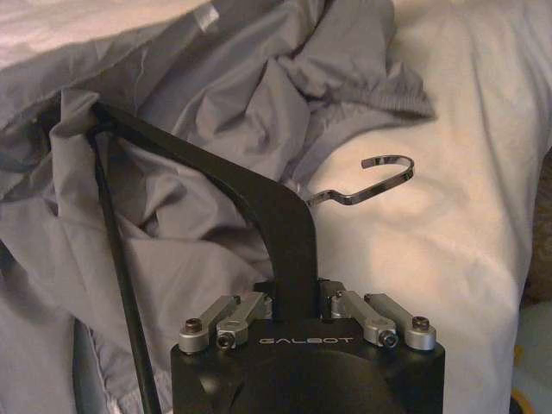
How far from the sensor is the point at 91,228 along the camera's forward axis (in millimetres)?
252

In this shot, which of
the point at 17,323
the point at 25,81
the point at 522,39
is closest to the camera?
the point at 17,323

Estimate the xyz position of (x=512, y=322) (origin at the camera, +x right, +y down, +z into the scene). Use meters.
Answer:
(0.166, 0.078, 0.237)

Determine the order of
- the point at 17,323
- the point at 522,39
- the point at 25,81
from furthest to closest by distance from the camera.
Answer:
1. the point at 522,39
2. the point at 25,81
3. the point at 17,323

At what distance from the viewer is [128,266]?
237 millimetres

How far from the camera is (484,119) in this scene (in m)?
0.365

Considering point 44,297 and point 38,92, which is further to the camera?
point 38,92

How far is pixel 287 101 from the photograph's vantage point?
1.142ft

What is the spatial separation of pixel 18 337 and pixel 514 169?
1.413 ft

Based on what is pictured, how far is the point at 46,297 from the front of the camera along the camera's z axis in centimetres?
23.1

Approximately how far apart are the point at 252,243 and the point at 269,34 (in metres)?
0.285

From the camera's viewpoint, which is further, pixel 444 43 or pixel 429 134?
pixel 444 43

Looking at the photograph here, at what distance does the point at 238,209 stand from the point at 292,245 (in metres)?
0.063

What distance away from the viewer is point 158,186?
0.279 m

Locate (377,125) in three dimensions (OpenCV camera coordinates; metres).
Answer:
(0.105, -0.091, 0.357)

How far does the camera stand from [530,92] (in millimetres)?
395

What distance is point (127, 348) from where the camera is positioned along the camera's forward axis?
0.215 meters

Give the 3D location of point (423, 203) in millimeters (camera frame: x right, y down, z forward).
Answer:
(129, -7, 297)

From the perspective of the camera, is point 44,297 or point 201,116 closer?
point 44,297

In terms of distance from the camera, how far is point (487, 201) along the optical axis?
29.8 cm

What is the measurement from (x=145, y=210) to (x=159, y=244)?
4.9 cm

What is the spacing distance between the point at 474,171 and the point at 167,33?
0.347 meters

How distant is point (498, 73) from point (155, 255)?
1.454ft
